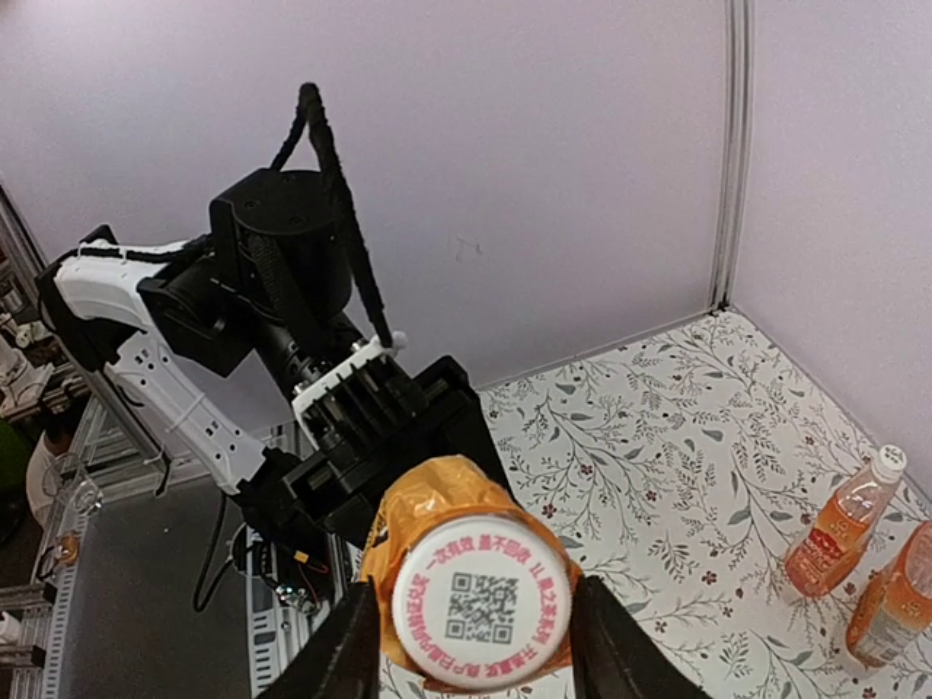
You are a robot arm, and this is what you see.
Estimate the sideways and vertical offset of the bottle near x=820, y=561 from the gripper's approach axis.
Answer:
33.0 cm right and 24.6 cm down.
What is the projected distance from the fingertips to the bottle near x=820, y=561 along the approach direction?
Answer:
~17.2 cm.
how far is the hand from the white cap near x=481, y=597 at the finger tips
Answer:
~1.8 cm.
